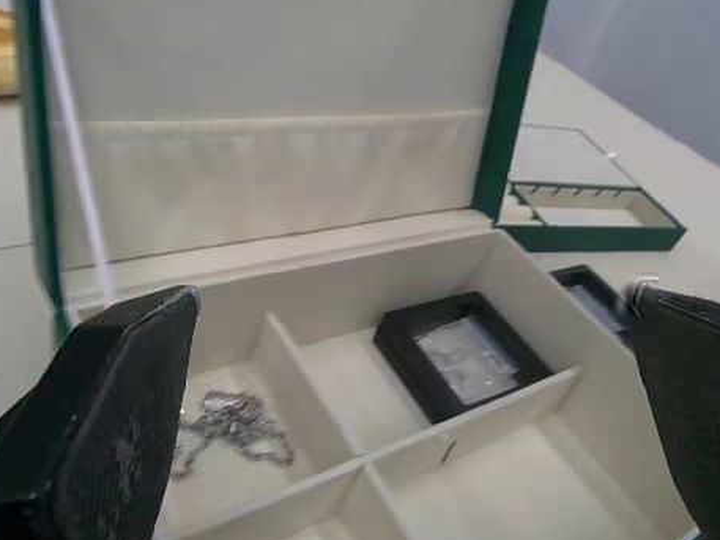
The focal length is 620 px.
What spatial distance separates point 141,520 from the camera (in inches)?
2.91

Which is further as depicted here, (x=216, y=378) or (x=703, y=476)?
(x=216, y=378)

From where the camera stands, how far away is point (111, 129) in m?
0.211

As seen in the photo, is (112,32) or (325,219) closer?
(112,32)

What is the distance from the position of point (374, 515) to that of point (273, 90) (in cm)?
16.4

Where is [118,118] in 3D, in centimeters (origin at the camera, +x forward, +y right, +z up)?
(21.1, -8.3, 5.2)

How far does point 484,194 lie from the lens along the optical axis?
334 millimetres

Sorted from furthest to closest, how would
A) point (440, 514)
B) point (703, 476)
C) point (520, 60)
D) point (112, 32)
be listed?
point (520, 60) > point (440, 514) > point (112, 32) > point (703, 476)

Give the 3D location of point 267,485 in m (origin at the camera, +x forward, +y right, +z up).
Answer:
(0.246, -0.037, -0.085)

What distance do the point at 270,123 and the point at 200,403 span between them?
0.121m

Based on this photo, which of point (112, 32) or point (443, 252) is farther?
point (443, 252)

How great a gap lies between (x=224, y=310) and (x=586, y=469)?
186mm

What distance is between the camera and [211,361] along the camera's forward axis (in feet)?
0.871

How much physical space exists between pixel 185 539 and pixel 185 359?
11.0 cm

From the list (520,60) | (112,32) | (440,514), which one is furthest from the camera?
(520,60)

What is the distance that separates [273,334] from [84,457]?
20.3 cm

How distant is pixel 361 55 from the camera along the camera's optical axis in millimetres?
260

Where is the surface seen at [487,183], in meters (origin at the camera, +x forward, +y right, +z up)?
(0.331, 0.068, 0.046)

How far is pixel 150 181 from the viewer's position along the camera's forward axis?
0.748 ft

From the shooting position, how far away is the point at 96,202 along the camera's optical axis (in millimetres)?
218

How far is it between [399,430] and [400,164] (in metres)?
0.124

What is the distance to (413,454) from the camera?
9.64 inches

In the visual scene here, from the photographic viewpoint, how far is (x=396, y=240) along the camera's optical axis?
0.972 ft
